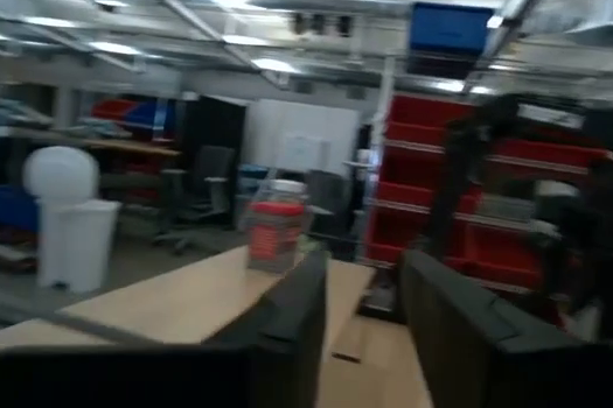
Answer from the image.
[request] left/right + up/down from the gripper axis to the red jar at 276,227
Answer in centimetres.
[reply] left by 8.0 cm; down by 12.3 cm
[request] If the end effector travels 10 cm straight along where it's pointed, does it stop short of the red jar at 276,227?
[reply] yep
